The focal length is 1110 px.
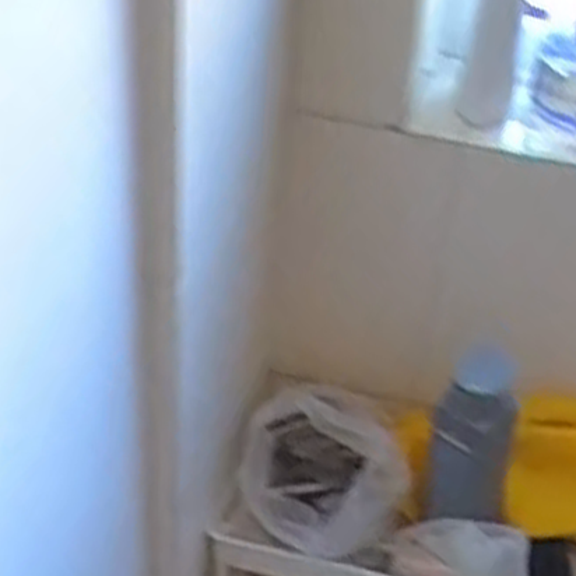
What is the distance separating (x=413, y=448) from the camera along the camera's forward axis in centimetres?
107.7

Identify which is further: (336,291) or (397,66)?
(336,291)

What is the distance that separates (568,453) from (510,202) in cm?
24.3

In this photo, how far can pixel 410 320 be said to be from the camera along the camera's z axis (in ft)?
3.623

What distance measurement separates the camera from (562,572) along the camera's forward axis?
0.992 meters

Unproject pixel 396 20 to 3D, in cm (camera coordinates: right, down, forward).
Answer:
(8.7, -21.6, 88.9)

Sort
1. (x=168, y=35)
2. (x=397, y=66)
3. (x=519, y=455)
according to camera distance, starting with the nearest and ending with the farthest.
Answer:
(x=168, y=35)
(x=397, y=66)
(x=519, y=455)

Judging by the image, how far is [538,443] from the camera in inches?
40.19

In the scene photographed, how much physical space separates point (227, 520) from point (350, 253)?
0.907 feet

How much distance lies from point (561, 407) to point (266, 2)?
1.520 feet

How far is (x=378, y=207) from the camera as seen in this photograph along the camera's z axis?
3.363ft

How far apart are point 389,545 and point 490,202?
0.332m

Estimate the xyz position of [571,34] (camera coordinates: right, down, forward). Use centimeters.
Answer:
(24.7, -22.2, 95.4)

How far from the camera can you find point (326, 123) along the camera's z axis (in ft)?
3.226

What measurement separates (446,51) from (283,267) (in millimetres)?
265

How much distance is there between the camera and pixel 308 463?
41.55 inches

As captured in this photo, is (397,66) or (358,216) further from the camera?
(358,216)

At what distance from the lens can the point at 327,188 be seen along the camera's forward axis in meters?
1.031

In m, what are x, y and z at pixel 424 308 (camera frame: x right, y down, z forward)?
(0.135, 0.020, 1.093)

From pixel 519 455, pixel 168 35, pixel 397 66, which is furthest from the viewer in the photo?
pixel 519 455

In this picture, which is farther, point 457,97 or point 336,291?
point 336,291

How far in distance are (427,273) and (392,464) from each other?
0.186 meters

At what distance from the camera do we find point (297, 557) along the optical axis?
99.5cm
